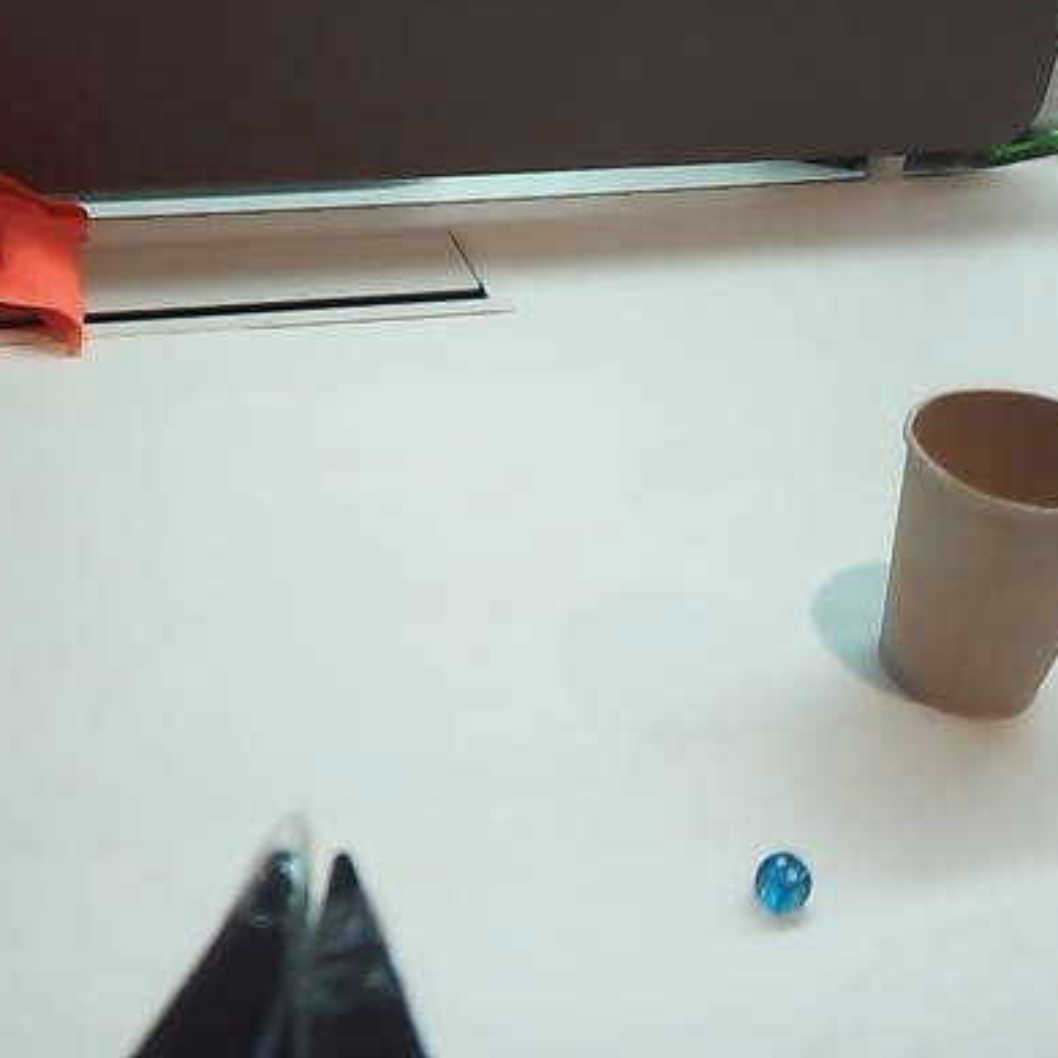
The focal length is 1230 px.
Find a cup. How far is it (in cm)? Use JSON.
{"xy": [1015, 594], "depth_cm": 37.9}
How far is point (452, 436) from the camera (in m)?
0.552
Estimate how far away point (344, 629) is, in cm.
44.1
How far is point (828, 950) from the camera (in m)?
0.338
